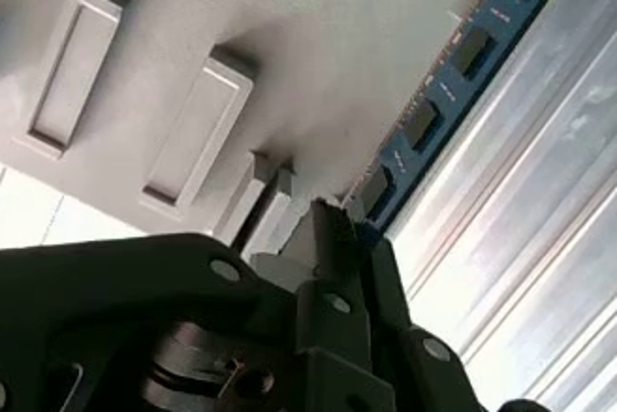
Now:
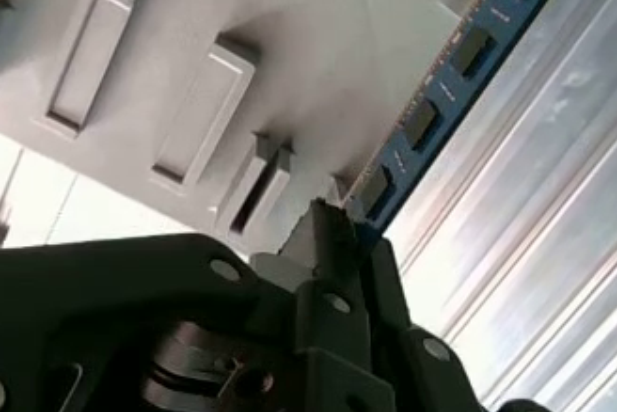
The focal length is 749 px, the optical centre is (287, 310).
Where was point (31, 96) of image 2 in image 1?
[12, 113]
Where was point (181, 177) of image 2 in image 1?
[174, 199]
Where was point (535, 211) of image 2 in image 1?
[552, 233]
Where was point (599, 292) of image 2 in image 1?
out of view
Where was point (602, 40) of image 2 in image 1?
out of view
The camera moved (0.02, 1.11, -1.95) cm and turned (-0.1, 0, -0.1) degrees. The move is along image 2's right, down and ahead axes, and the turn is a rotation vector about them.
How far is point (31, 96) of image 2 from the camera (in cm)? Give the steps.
Same point in image 1: (12, 113)
Lens distortion: small
Corrected for the turn = (12, 113) rotated by (0.1, 0, 0.1) degrees = (12, 111)
Shift in x = 12 - 31 = -19 px
Pixels from centre = 12 - 287 = -275 px
Depth = (focal length · move right - pixels from centre · move ahead) / shift = (749 · 0.02 - (-275) · (-1.95)) / (-19) = (14.98 - 536.25) / (-19) = -521.27 / (-19) = 27.4 cm
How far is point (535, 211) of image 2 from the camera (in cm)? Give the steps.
Same point in image 1: (552, 233)
Lens distortion: small
Corrected for the turn = (552, 233) rotated by (0.1, 0, 0.1) degrees = (552, 232)
Shift in y = 232 - 211 = 21 px
Pixels from centre = 232 - 310 = -78 px
Depth = (focal length · move down - pixels from centre · move ahead) / shift = (749 · 1.11 - (-78) · (-1.95)) / 21 = (831.39 - 152.1) / 21 = 679.29 / 21 = 32.3 cm
